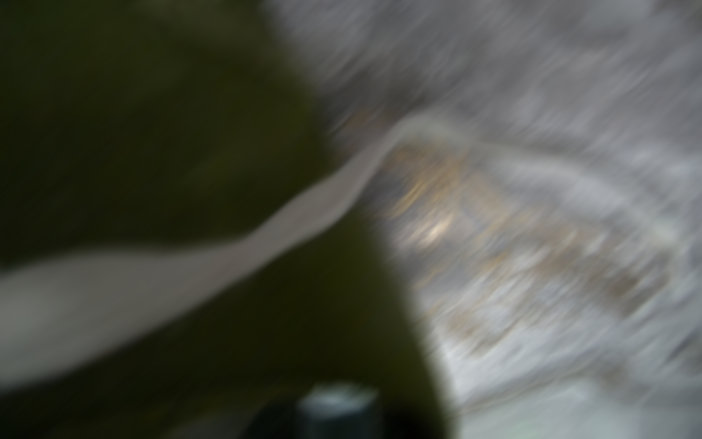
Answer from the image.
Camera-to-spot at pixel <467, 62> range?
About 3.1 inches from the camera.
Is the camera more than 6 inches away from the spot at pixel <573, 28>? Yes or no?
no
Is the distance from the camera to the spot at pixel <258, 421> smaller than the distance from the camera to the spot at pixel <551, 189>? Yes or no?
yes
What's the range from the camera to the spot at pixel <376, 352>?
Around 2.9 inches.
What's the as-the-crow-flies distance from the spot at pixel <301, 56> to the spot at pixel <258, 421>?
About 3.8 inches.
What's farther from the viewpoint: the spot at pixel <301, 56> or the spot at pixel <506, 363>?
That's the spot at pixel <506, 363>.
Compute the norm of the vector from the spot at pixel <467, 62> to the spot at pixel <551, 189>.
Looks like 2.2 inches.
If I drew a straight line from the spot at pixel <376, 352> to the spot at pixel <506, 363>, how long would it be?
My estimate is 3.8 inches.
